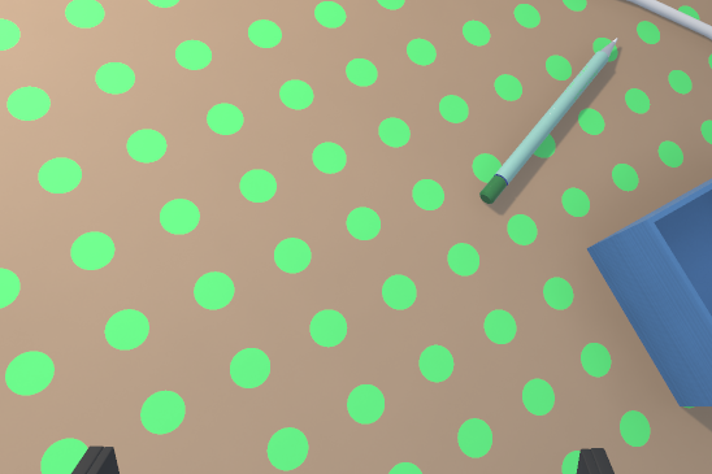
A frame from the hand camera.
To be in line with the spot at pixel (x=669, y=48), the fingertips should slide 6.7 inches to the right.
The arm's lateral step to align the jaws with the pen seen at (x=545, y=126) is 3.3 inches to the right.
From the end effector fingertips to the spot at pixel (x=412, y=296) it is 5.6 inches.
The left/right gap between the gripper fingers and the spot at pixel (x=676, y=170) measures 6.3 inches to the right.
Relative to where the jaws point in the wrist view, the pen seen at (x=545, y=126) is 0.9 inches up.
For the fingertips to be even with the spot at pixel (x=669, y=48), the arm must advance 10.4 inches.
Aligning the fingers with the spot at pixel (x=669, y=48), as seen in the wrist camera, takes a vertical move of 2.2 inches up.
